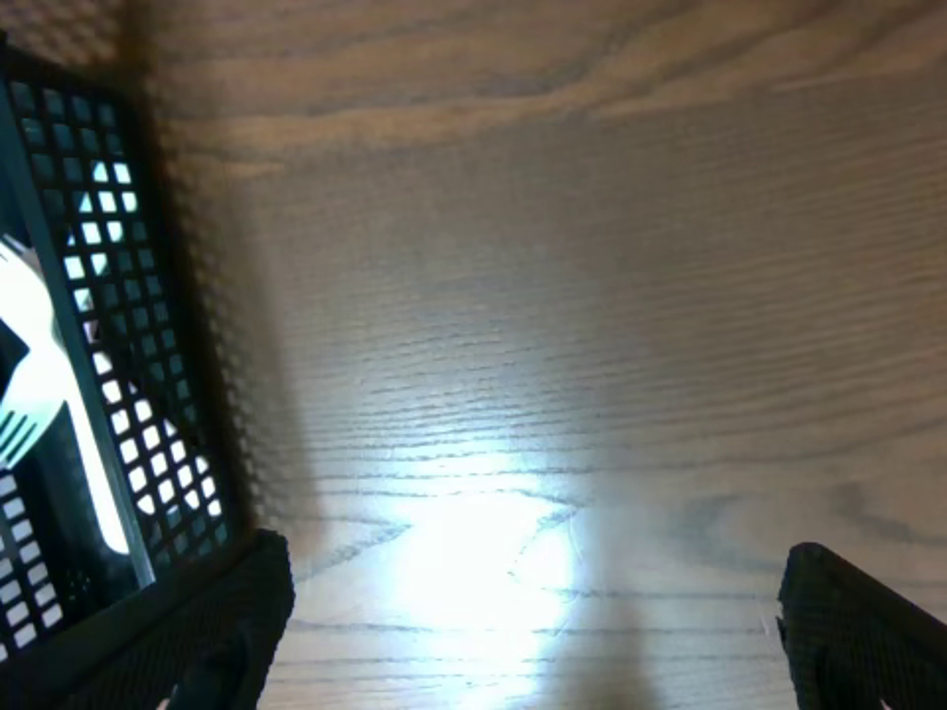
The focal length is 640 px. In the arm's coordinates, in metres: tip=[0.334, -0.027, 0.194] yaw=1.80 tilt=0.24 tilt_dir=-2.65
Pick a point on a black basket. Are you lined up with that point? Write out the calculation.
Black basket: pixel (26, 144)
Where the gripper would land: (561, 339)
Gap right in the image ≈ -0.181 m
Gap up in the image ≈ 0.077 m
Image right, in the arm's axes = (cos(yaw), sin(yaw)) = (cos(1.80), sin(1.80)) = (-0.227, 0.974)
Image up, in the arm's axes = (-sin(yaw), cos(yaw)) = (-0.974, -0.227)
Move = gap right × image right + gap up × image up = -0.181 × (-0.227, 0.974) + 0.077 × (-0.974, -0.227) = (-0.034, -0.194) m
Target = tip + move = (0.334, -0.027) + (-0.034, -0.194) = (0.300, -0.221) m
Length of the move = √((-0.034)² + (-0.194)²) = 0.197 m
Lined up (within 0.02 m)? 0.197 ≥ 0.02, so no
